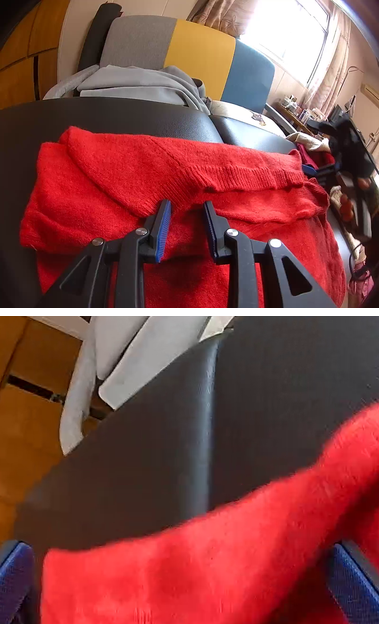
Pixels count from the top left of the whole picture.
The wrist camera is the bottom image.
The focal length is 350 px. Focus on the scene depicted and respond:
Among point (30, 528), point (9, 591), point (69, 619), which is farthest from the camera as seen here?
point (30, 528)

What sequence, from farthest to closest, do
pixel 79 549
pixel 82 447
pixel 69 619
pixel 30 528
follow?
pixel 30 528 → pixel 82 447 → pixel 79 549 → pixel 69 619

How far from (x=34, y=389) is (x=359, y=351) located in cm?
119.9

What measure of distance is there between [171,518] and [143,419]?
0.430 feet

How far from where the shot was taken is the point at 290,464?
0.191 meters

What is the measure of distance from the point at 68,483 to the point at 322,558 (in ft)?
1.460

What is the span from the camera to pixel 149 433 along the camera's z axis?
336 mm

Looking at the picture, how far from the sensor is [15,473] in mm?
1039

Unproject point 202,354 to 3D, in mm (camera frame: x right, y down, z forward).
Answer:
(13, -103, 302)

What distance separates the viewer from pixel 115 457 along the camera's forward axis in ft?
1.263

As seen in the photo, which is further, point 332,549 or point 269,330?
point 269,330

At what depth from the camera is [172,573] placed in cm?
17.9

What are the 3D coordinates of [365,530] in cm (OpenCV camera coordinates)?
(6.2, 2.3, 11.3)

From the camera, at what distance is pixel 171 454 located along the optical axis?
29.3 centimetres

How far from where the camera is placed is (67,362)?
1242 mm

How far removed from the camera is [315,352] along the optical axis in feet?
0.644

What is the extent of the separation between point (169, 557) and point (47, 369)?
119.9 cm

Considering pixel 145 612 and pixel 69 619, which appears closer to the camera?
pixel 145 612

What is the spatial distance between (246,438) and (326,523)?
0.126m

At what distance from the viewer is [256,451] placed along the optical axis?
21.5cm

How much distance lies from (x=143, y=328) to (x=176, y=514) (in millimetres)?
436

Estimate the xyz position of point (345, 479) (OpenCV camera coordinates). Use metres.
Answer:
(0.049, 0.004, 0.103)

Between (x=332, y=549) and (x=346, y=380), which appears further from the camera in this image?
(x=346, y=380)
